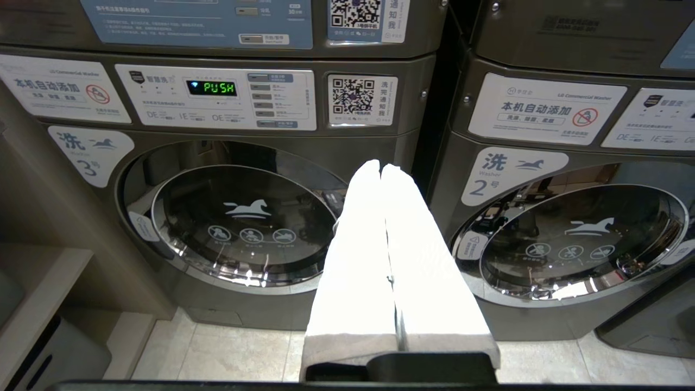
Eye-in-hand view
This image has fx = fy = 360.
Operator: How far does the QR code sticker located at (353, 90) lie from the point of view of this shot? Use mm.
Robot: I'd say 521 millimeters.
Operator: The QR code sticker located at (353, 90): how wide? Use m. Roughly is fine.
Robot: 0.06 meters, roughly.
